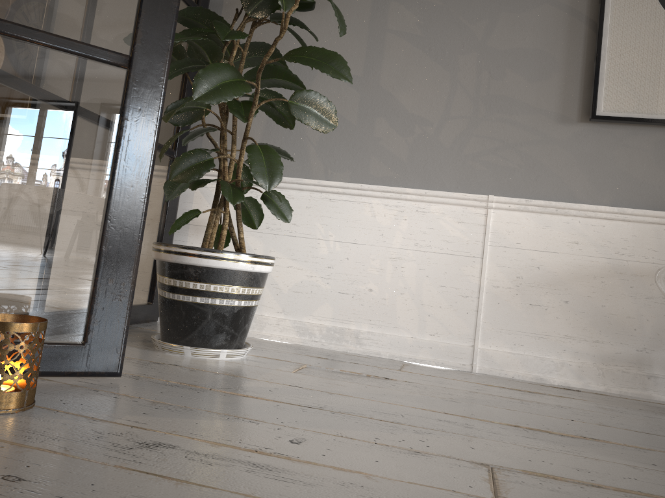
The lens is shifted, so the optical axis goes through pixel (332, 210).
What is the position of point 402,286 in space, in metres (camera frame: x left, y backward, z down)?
(-0.25, -2.02, 0.27)

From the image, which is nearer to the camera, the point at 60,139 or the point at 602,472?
the point at 602,472

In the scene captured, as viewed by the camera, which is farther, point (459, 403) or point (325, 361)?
point (325, 361)

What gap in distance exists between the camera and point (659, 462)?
109 cm

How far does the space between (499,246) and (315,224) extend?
2.16ft

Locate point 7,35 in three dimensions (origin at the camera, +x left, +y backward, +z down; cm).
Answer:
(62, -109, -33)

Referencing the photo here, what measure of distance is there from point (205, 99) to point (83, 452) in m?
0.83

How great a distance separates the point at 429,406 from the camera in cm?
130

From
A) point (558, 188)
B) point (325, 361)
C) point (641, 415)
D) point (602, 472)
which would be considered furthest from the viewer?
point (558, 188)

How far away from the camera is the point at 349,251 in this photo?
2.08 metres

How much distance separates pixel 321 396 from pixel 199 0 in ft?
5.40

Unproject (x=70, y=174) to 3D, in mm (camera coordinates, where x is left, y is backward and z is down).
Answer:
(522, -1144, -70)

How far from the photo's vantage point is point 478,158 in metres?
2.02

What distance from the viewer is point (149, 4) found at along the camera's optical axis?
1220 mm

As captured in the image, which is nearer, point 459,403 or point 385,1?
point 459,403

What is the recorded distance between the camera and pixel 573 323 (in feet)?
6.20

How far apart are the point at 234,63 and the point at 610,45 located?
128 cm

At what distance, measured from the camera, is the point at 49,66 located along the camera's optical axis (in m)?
1.13

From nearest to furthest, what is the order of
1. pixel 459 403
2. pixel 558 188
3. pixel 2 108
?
pixel 2 108
pixel 459 403
pixel 558 188

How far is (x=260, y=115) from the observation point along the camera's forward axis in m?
2.22

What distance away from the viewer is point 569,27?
2012 millimetres

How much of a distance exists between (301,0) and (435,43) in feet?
2.09

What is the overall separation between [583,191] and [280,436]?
56.1 inches
